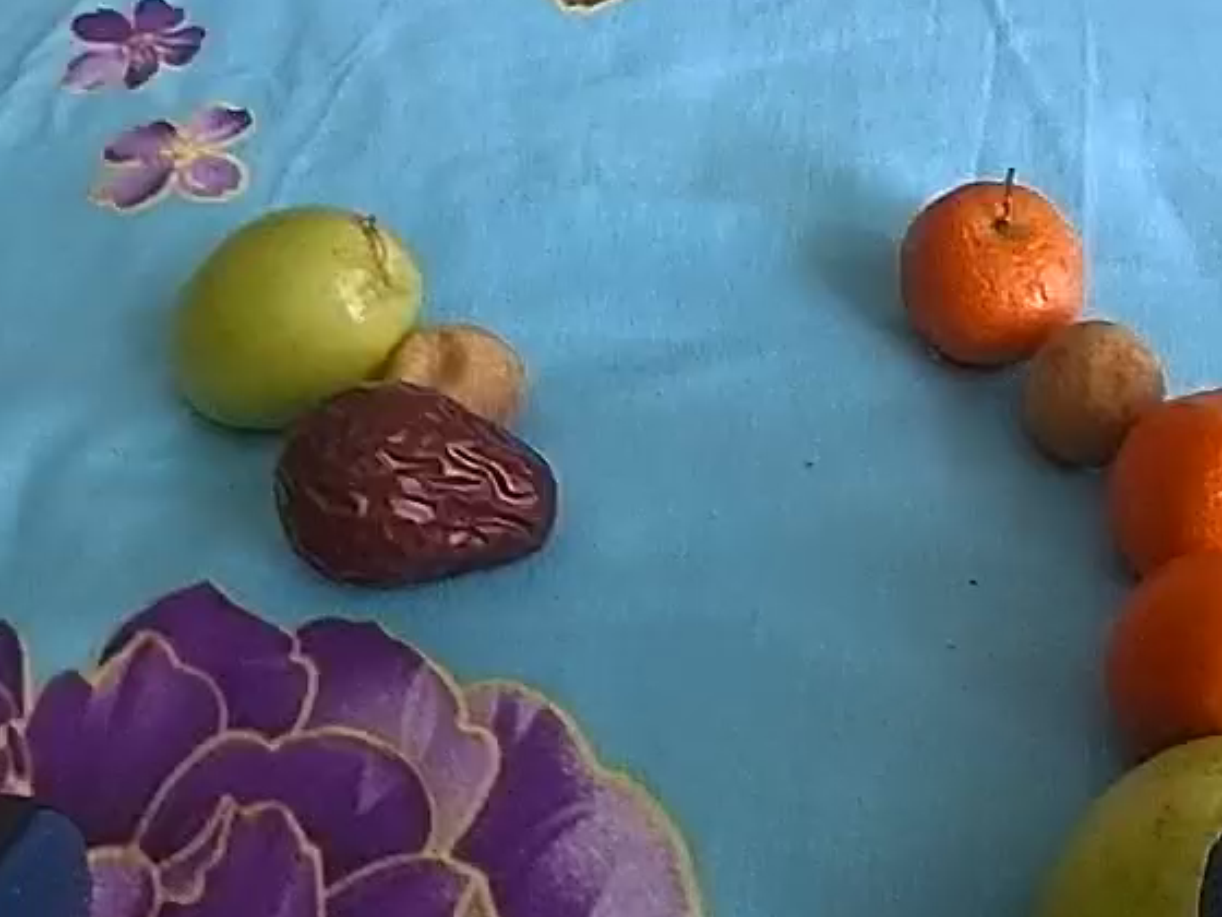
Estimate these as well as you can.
For my lab report, what is the width of the dark date at (398,487), in millimeters?
43
